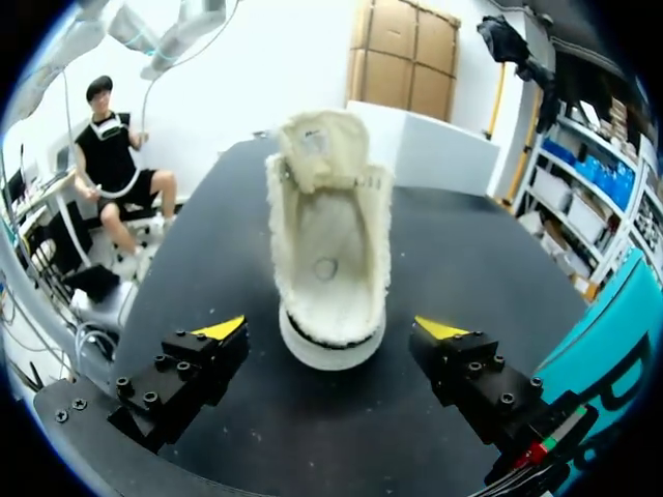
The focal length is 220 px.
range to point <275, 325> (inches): 6.2
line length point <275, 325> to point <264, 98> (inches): 60.6
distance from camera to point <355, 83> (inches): 43.2
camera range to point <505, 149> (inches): 56.9
